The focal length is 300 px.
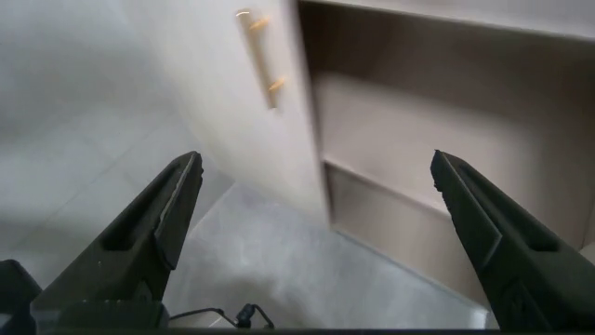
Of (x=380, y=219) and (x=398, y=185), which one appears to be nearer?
(x=398, y=185)

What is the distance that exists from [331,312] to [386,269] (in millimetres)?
189

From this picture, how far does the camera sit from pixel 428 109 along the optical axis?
1.961 feet

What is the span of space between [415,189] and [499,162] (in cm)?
14.7

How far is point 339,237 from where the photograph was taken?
0.921 m

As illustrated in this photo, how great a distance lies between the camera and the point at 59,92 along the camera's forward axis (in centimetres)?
58.0

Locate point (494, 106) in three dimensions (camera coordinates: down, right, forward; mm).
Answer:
(-113, 374, 571)

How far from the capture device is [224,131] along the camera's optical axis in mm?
721

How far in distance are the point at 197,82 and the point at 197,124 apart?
0.210 metres

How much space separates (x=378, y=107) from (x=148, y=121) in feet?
1.801

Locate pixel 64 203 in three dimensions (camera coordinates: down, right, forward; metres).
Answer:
(0.082, -0.513, 0.672)

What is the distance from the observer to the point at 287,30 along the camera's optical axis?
0.350 meters

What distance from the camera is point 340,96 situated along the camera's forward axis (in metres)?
0.663

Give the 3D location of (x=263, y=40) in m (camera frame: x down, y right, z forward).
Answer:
(-0.158, -0.041, 0.383)

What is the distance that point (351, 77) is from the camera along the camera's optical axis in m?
0.683

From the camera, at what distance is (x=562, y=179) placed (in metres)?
0.462

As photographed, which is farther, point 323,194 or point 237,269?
point 237,269

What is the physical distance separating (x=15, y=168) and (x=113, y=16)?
1.134 ft

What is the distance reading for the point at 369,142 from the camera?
0.578 m

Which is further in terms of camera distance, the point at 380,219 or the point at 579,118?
the point at 380,219

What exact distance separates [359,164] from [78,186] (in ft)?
2.028
